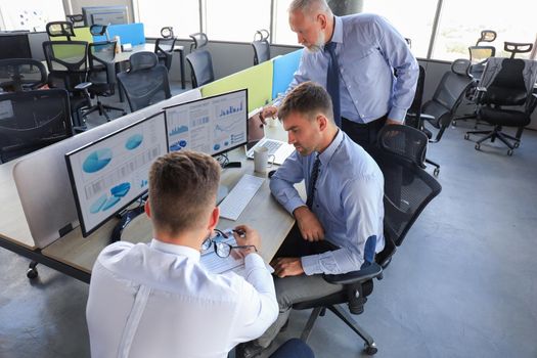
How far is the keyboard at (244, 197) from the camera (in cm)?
182.4
